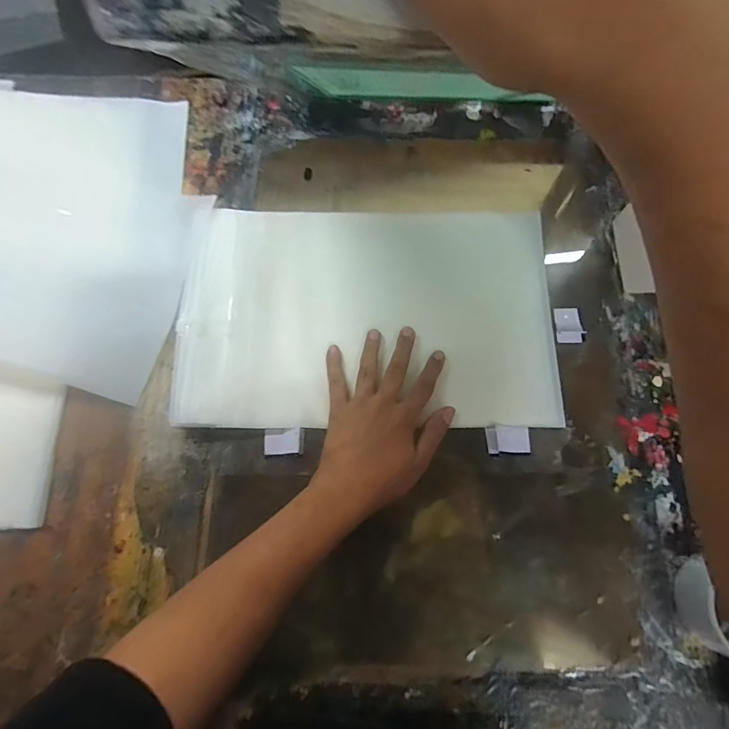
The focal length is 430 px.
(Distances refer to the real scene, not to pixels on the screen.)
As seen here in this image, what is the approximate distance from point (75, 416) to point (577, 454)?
510 millimetres

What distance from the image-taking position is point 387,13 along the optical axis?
0.133 metres

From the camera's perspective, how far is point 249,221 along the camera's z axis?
48.5 cm

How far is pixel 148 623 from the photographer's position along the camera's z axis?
31.4 centimetres

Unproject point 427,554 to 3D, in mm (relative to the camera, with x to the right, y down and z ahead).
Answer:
(76, 231, 524)

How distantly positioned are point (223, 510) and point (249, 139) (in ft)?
1.453

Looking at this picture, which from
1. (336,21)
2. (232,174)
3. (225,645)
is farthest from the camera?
(232,174)

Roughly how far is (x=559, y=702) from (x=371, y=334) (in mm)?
371

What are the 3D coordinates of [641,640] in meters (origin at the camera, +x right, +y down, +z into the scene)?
(0.249, 0.248, 0.387)

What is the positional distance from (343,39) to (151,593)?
1.477 feet

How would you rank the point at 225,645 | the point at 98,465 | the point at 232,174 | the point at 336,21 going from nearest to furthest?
the point at 336,21 → the point at 225,645 → the point at 98,465 → the point at 232,174

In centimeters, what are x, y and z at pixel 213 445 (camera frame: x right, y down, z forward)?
(-15.2, 8.2, 43.5)

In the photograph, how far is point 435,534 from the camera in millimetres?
532

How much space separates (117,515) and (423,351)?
344 millimetres

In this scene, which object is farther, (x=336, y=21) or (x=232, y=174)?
(x=232, y=174)

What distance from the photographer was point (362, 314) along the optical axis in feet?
1.547

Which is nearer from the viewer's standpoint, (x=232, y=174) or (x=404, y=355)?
(x=404, y=355)

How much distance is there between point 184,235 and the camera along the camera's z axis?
19.46 inches

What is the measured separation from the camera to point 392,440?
397 mm

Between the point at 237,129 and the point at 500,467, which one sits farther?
the point at 237,129

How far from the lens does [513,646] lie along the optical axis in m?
0.385

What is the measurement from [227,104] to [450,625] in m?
0.680

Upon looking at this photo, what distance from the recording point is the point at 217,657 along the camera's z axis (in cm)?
31.2
